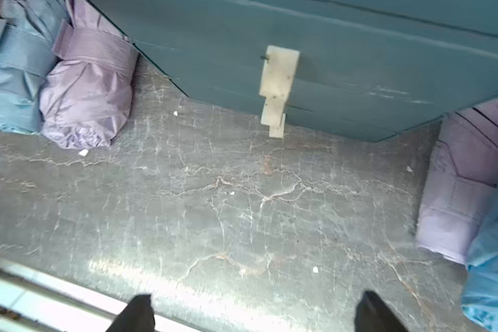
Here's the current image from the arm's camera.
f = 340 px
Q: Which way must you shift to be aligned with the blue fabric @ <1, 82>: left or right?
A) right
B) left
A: B
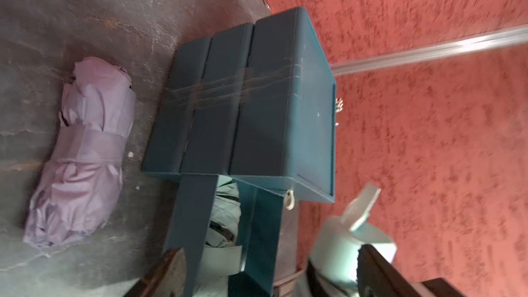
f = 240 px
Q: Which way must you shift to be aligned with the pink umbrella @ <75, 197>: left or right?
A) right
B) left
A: B
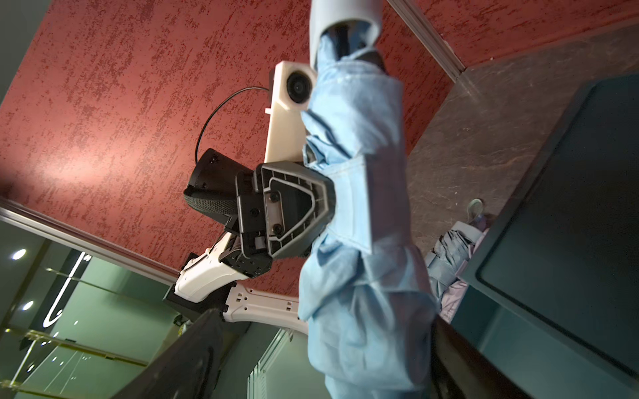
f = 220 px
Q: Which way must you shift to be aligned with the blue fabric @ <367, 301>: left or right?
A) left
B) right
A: B
